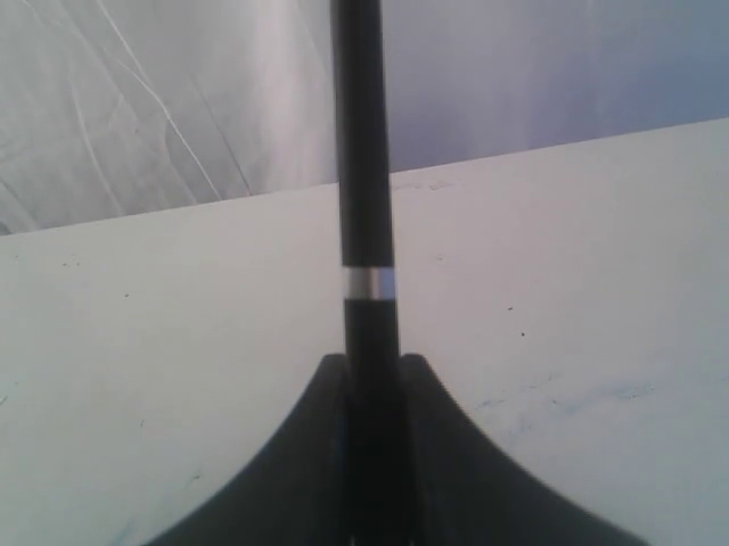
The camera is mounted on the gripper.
Give me the depth of the spot at 235,361. [cm] About 40.3 centimetres.
How far is it from the spot at 326,71 over to the spot at 554,123, in cm? About 23.4 centimetres.
The spot at 689,251 farther than the spot at 445,521 by, in cm? About 28.2 centimetres.
Quick one: depth of the spot at 166,132, in cm? About 69.1 centimetres.
how far the spot at 445,521 from the spot at 235,361
[cm] About 35.3 centimetres.
Find the distance between the spot at 326,71 and the camera. [cm] About 57.2 centimetres.
